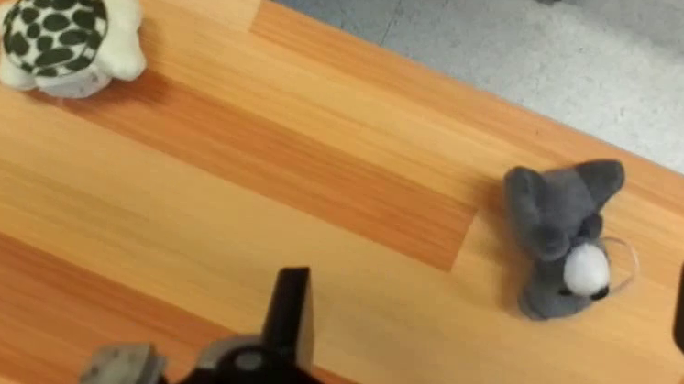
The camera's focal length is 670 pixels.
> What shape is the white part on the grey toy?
Rounded, like a ball
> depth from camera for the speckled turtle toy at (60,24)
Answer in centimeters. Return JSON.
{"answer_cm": 26.8}
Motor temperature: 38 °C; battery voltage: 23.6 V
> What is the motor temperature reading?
The motor temperature is 38 °C.
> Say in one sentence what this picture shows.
Two soft toys, a white one with dark green spots and a grey one with a white patch, lie on a striped wooden surface, with part of a gripper at the bottom edge.
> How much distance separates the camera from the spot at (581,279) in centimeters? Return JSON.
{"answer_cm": 25.5}
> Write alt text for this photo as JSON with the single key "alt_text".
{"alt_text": "A spotted turtle plush and a grey plush toy on a wooden tabletop, seen from above by a gripper camera"}
